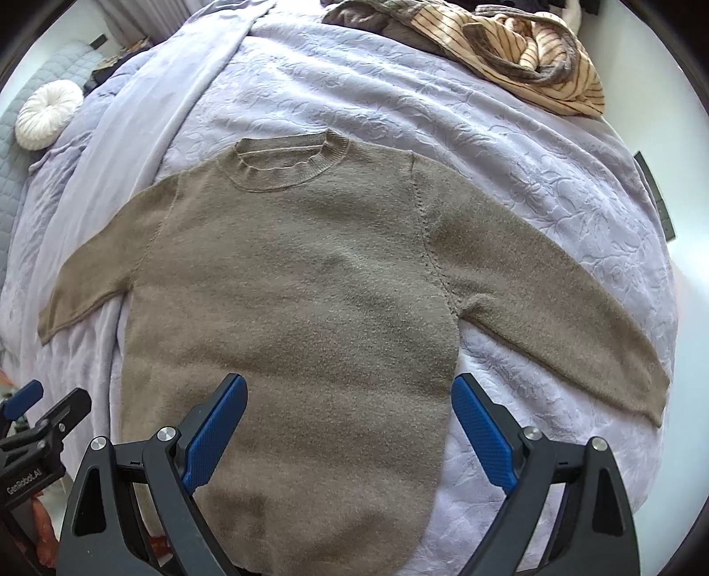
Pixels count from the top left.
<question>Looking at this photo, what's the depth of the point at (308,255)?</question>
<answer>11.1 inches</answer>
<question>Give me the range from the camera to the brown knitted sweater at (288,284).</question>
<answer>10.7 inches</answer>
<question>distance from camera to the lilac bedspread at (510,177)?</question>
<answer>10.3 inches</answer>
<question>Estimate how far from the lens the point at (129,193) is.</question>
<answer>12.9 inches</answer>
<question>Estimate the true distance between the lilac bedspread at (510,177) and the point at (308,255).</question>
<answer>10.2 inches</answer>
